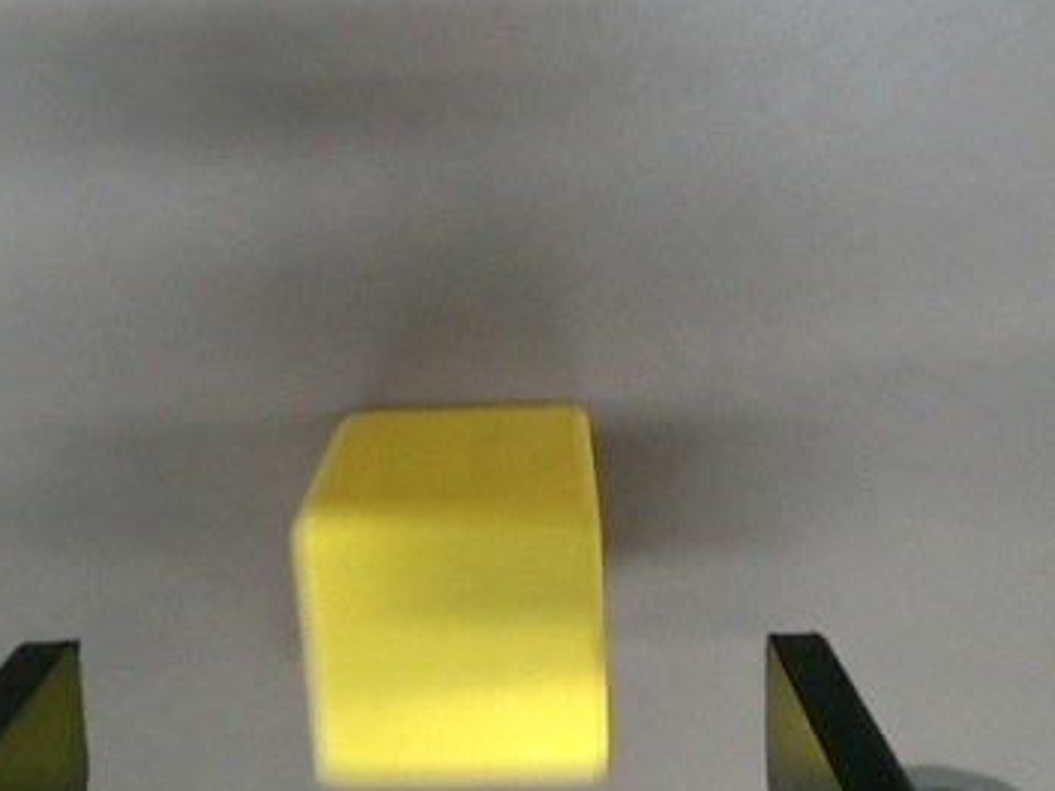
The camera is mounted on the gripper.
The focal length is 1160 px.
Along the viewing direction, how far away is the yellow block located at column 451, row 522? about 0.190 metres
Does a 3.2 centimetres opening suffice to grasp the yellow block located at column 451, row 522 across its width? no
